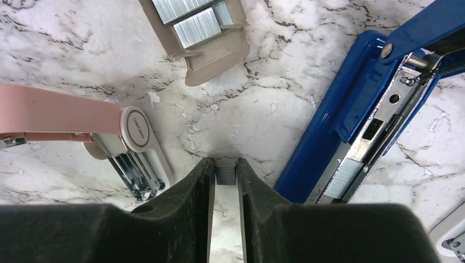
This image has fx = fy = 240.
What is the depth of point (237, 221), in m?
0.175
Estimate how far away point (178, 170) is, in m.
0.158
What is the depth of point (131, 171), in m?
0.139
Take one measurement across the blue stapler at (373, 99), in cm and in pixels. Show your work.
Physical size: about 4.0 cm
Edge pixels: (340, 68), (404, 127)
Size in the image = sqrt((404 - 340)^2 + (127 - 68)^2) = 87 px
